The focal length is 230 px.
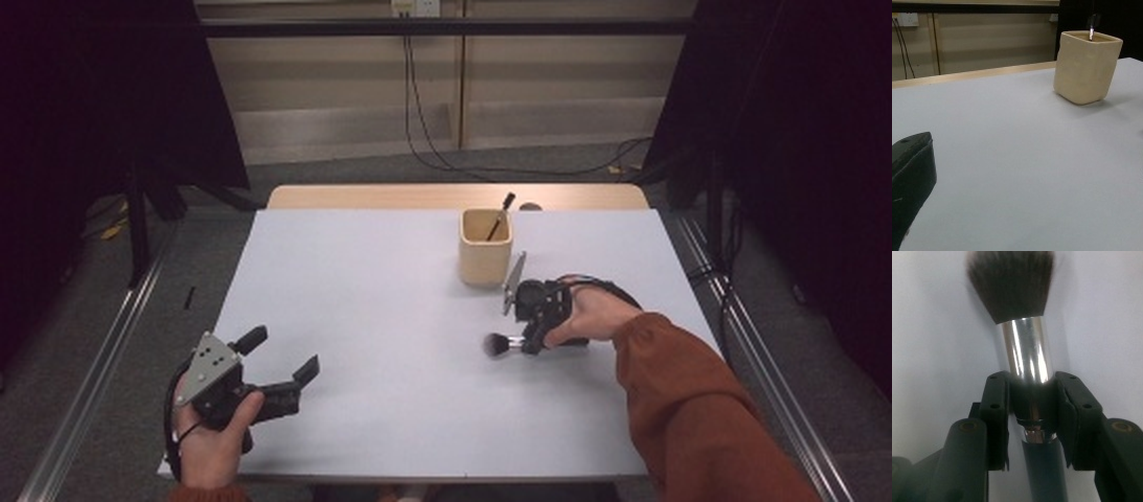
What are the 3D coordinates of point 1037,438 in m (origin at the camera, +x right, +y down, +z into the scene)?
(0.008, 0.024, 0.088)

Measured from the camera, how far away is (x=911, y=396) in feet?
0.360

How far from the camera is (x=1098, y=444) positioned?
0.070 metres

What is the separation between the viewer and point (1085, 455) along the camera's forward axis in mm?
74

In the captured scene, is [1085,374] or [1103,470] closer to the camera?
[1103,470]

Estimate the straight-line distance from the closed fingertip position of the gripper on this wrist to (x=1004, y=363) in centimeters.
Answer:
1.8

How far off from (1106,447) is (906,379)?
92 millimetres

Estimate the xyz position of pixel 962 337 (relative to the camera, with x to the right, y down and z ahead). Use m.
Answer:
(-0.026, -0.018, 0.105)

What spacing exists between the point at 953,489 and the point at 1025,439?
0.046 meters

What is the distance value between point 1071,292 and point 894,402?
99 mm

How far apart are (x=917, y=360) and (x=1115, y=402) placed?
0.316 ft

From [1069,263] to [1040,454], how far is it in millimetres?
82

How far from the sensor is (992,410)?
0.070 m

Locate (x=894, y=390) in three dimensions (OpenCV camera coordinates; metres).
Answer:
(-0.060, 0.007, 0.109)

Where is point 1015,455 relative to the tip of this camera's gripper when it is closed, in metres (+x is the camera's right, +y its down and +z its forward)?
(-0.006, 0.032, -0.003)

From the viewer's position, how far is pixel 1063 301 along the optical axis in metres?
0.103

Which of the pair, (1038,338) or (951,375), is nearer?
(1038,338)

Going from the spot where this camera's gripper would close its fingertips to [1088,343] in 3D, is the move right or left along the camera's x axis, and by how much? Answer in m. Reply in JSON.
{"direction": "right", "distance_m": 0.027}

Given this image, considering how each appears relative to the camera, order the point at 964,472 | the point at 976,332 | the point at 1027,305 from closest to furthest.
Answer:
the point at 964,472 < the point at 1027,305 < the point at 976,332

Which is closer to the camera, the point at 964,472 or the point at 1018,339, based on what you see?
the point at 964,472

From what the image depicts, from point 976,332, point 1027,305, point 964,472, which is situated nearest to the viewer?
point 964,472

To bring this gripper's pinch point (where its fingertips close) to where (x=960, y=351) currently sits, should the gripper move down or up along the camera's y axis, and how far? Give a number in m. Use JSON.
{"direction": "up", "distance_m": 0.018}

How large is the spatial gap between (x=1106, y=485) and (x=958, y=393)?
0.073m

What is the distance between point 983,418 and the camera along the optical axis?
70 mm

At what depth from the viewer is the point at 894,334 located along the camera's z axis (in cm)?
10.5

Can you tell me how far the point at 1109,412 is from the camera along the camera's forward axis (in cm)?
11.0

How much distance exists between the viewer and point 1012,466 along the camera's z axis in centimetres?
11.4
